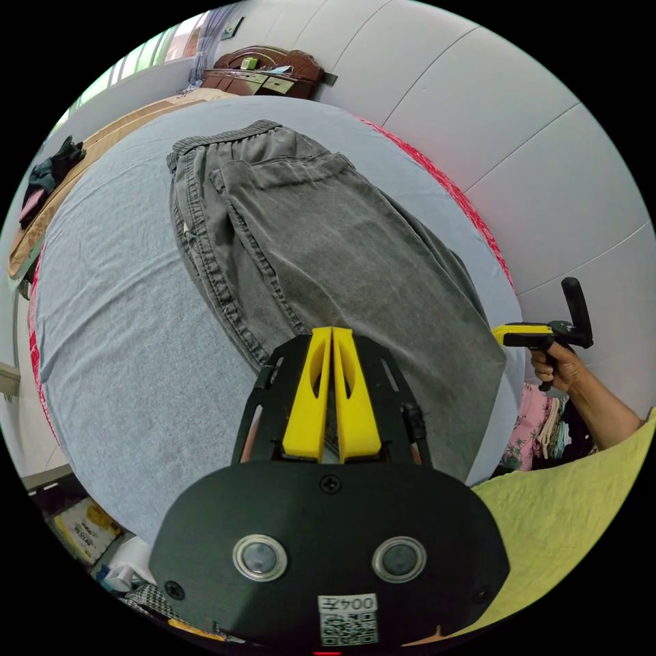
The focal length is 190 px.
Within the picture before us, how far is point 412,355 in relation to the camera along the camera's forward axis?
0.665 feet

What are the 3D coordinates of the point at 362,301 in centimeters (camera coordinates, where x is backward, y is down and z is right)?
(-19.4, -3.4, 3.1)

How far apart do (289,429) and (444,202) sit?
2.127 feet

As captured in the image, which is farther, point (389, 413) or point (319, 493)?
point (389, 413)

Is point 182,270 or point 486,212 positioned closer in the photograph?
point 182,270

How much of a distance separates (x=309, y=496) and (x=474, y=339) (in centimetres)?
33.3

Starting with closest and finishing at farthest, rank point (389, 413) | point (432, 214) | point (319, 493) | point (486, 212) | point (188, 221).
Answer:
1. point (319, 493)
2. point (389, 413)
3. point (188, 221)
4. point (432, 214)
5. point (486, 212)

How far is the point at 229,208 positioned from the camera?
14.6 centimetres

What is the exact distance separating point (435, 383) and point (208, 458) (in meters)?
0.249

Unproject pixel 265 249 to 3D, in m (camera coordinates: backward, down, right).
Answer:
(-0.151, -0.074, -0.058)

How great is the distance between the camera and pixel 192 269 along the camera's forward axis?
0.144 metres

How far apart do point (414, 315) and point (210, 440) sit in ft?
0.802

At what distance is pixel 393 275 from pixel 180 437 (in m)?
0.272

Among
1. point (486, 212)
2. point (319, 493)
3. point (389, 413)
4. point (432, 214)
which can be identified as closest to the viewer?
point (319, 493)

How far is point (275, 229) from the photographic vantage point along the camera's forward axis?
0.561ft

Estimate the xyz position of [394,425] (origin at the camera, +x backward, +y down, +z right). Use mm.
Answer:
(-67, 35, 24)

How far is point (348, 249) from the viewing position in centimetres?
20.5

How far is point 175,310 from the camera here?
13.1 centimetres

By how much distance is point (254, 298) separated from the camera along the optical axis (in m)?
0.147

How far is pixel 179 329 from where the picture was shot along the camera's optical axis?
0.425ft

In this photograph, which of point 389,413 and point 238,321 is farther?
point 238,321

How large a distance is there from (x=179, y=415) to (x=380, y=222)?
1.021ft

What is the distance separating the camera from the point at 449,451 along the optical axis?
0.654 feet
